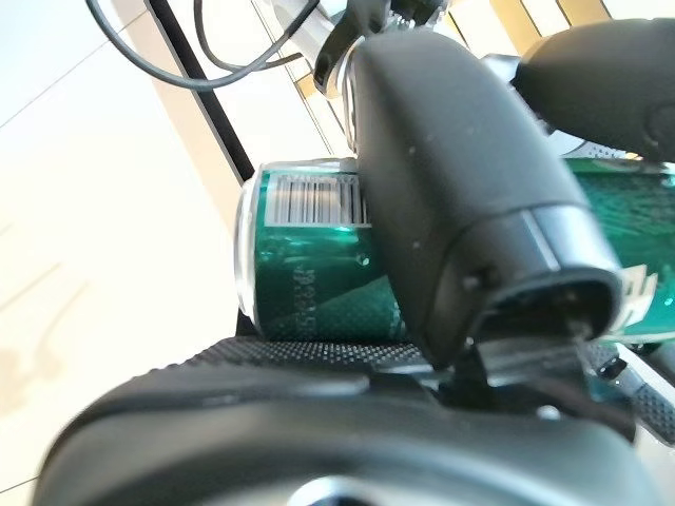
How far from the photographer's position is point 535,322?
0.171 ft

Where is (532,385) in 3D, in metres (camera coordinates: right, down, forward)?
(0.032, 0.022, 0.051)

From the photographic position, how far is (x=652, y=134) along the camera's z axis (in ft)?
0.31

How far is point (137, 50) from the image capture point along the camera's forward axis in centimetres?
34.3

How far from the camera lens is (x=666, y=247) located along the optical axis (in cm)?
7.2

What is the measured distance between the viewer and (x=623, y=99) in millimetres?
95

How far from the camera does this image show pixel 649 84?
3.43 inches

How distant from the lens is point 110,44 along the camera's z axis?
34.7 centimetres

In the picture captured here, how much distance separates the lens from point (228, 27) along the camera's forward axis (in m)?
0.32
